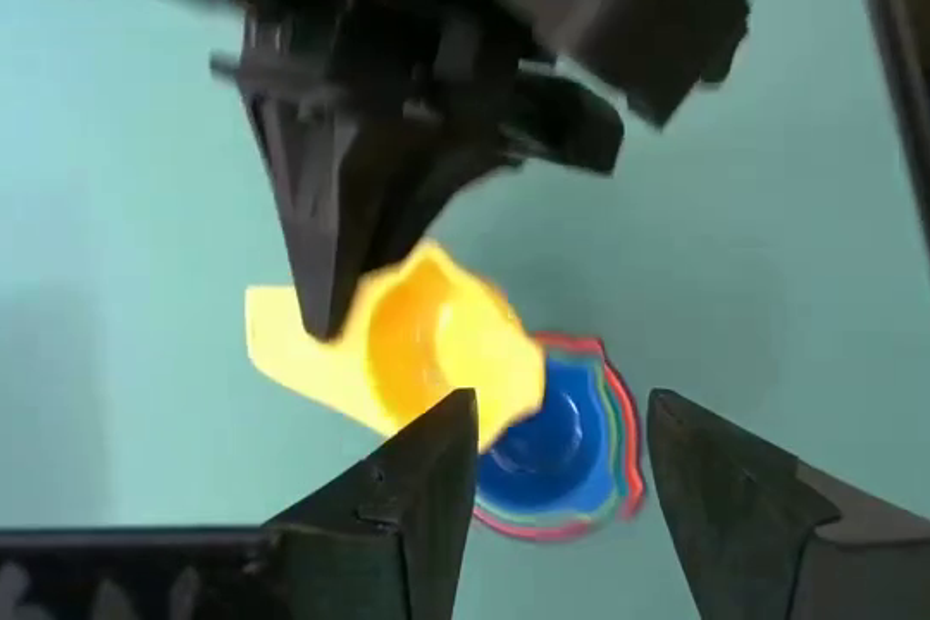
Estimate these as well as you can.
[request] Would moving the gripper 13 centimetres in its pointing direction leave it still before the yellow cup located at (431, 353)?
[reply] nope
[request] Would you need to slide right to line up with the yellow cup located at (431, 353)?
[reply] nope
